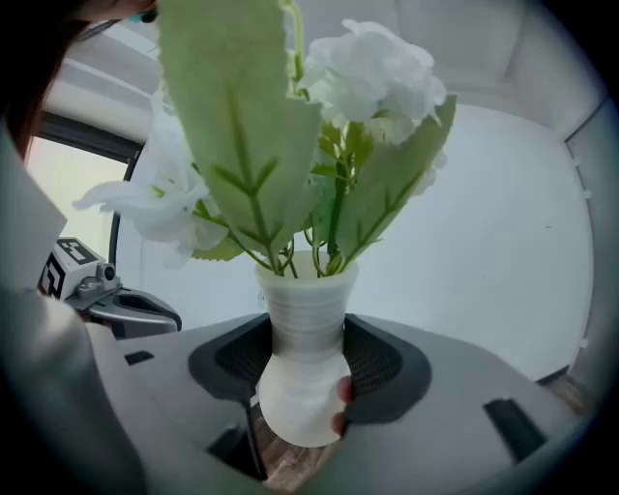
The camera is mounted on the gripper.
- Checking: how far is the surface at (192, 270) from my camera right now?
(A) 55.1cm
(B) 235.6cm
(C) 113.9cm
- (A) 55.1cm
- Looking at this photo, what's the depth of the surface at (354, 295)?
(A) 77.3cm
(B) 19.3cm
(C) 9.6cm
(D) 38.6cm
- (D) 38.6cm
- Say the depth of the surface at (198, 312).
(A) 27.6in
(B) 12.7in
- (B) 12.7in
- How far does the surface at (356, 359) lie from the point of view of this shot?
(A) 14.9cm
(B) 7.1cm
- (B) 7.1cm
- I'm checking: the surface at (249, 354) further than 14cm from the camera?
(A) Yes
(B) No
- (B) No
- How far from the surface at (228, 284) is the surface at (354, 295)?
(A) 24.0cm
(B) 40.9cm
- (B) 40.9cm
